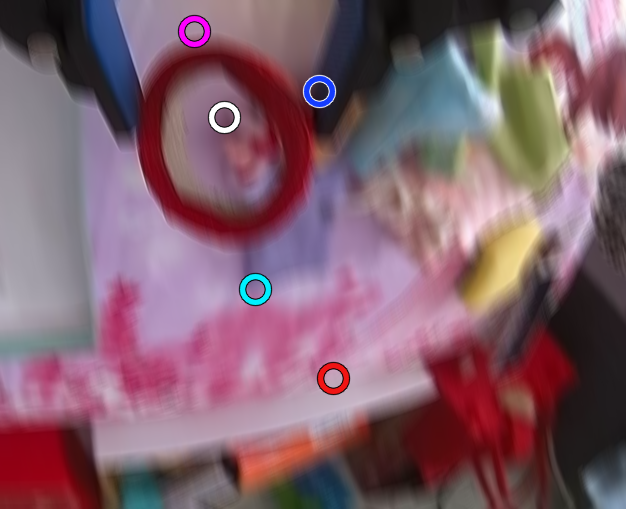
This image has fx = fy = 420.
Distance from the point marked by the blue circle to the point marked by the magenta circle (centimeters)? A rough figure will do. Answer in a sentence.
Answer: I'd say 10 cm.
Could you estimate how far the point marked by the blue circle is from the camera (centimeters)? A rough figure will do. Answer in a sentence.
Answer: Its depth is about 11 cm.
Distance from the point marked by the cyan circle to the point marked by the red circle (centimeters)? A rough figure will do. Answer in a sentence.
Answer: My estimate is 22 cm.
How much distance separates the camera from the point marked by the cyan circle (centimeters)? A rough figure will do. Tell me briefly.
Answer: Around 30 cm.
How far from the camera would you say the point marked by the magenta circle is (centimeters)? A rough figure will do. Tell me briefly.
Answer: Depth: 17 cm.
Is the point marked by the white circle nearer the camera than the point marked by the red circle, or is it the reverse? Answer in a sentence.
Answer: The point marked by the white circle sits closer.
